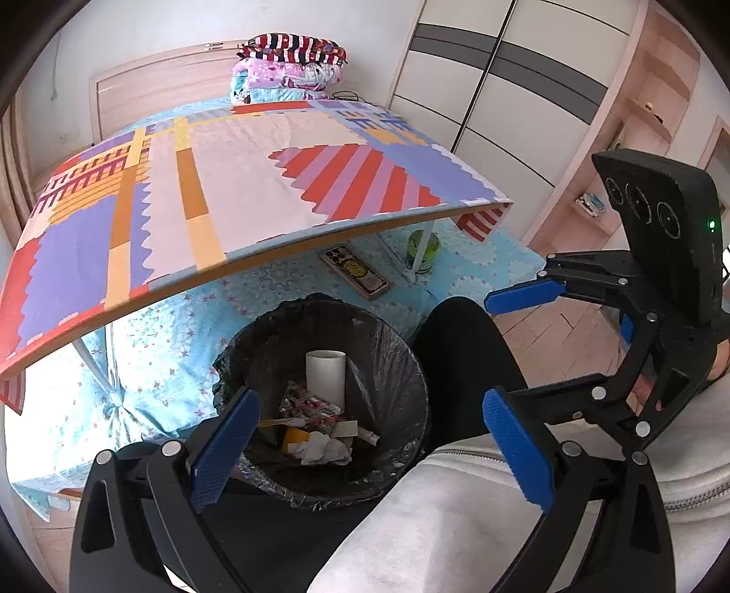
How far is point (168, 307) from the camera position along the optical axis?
0.420m

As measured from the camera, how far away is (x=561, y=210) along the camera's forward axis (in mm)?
1438

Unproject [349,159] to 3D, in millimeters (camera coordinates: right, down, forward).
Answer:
(-33, -219, 359)

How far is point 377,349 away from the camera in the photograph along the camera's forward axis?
0.356 meters

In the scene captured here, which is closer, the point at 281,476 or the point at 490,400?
the point at 490,400

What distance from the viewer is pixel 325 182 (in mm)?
305

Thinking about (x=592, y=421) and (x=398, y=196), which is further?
(x=398, y=196)

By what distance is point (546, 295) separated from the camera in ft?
0.544

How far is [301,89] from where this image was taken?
4.096 feet

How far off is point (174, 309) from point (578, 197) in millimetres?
2193

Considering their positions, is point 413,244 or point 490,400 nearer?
point 490,400

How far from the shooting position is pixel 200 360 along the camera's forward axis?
1.295 ft

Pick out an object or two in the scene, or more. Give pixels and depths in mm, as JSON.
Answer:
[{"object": "white cardboard tube", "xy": [325, 375], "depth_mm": 386}, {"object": "colourful patterned cloth", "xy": [237, 182], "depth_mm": 269}, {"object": "green can", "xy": [431, 249], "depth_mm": 592}, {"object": "flat box", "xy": [356, 273], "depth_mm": 591}, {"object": "black liner", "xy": [388, 356], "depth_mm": 350}]

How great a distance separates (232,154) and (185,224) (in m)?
0.160

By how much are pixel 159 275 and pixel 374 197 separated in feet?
0.796

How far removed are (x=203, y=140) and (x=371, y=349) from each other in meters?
0.416

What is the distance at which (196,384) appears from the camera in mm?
376

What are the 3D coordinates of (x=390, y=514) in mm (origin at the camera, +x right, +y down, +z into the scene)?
(12, 137, 154)
